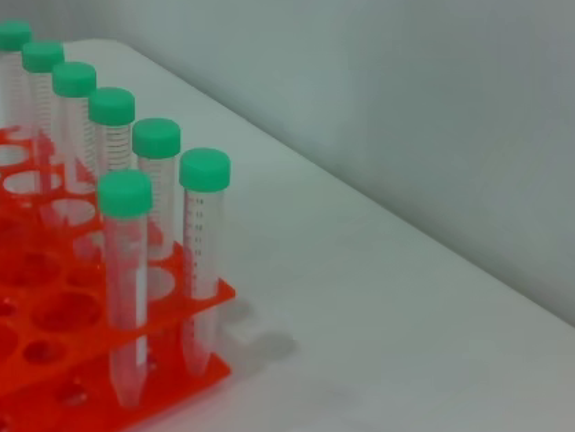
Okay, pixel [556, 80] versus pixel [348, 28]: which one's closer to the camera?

pixel [556, 80]

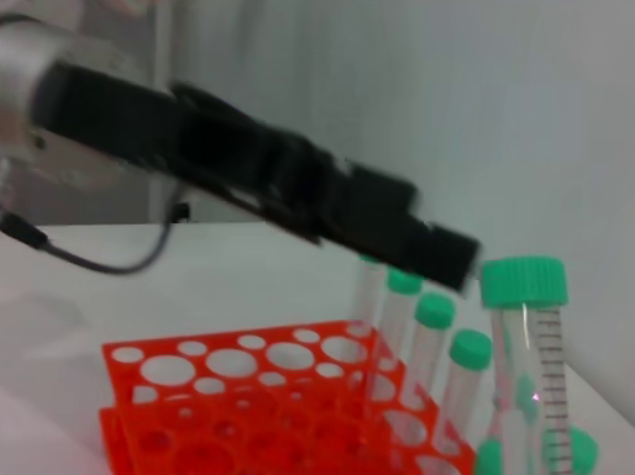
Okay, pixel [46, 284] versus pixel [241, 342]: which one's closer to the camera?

pixel [241, 342]

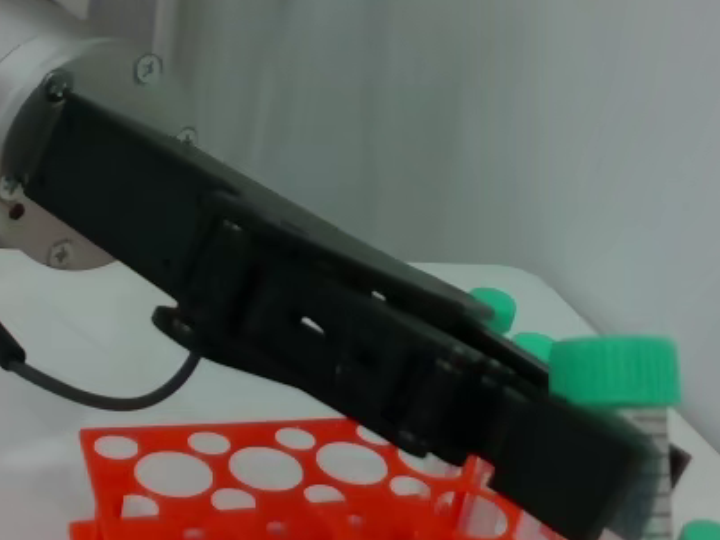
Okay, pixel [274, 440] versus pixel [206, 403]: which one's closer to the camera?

pixel [274, 440]

